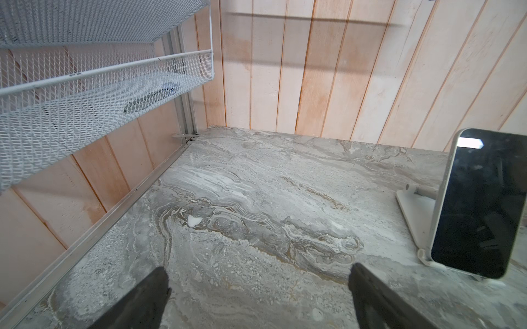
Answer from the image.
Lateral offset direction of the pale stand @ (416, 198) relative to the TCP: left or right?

The answer is right.

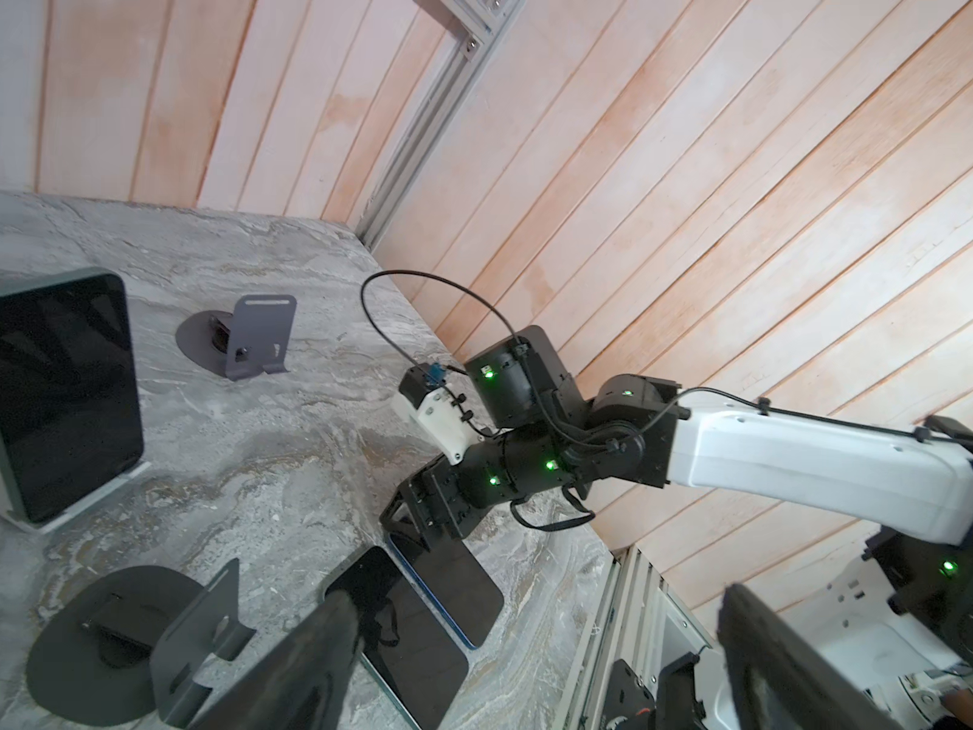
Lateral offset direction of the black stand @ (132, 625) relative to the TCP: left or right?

The answer is left.

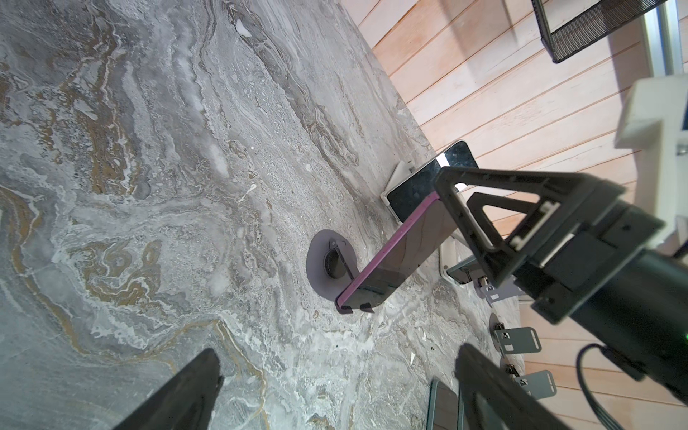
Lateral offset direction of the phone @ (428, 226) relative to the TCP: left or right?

The answer is right.

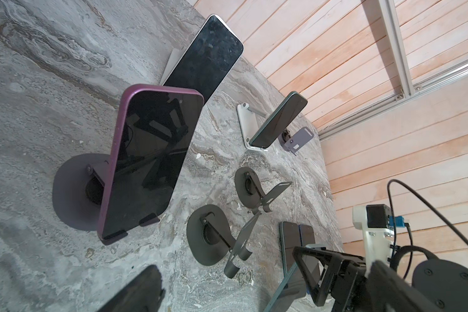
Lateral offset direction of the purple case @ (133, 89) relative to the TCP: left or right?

The answer is left.

